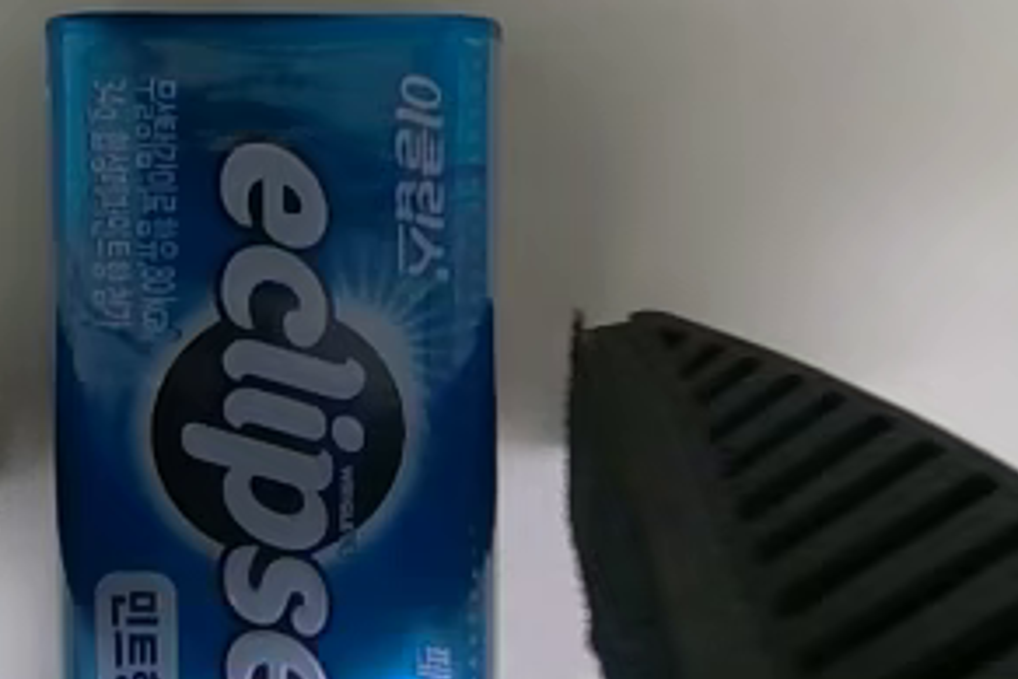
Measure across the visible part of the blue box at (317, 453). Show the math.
Physical size ≈ 3.4 cm
Edge pixels: (57, 453), (495, 453)
Apparent size = 495 - 57 = 438 px
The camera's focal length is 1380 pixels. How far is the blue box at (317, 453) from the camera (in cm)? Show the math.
Distance from the camera = focal length · physical size / apparent size = 1380 · 3.4 / 438 = 10.7 cm
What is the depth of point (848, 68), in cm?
14.5
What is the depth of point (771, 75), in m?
0.14
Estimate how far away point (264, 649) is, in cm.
10.7
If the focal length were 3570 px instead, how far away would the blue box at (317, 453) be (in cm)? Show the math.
Distance from the camera = focal length · physical size / apparent size = 3570 · 3.4 / 438 = 27.7 cm
